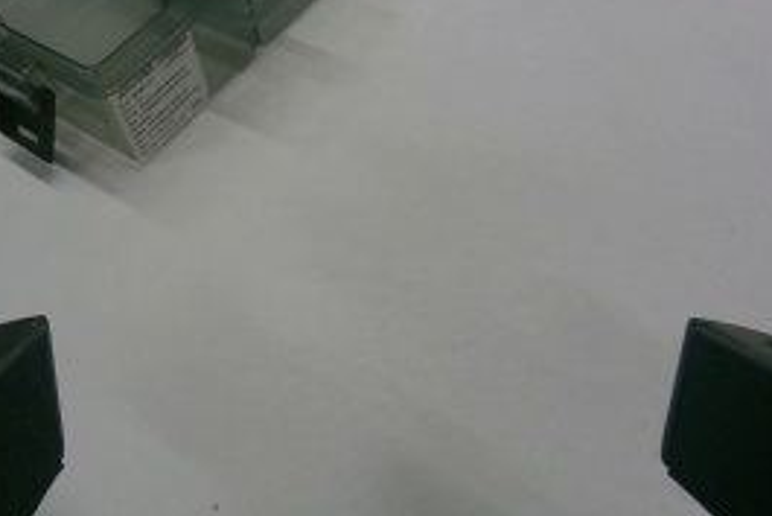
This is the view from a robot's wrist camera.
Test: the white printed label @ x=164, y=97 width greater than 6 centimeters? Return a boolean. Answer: false
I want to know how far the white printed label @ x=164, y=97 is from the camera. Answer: Relative to the camera, the white printed label @ x=164, y=97 sits at a depth of 200 millimeters.
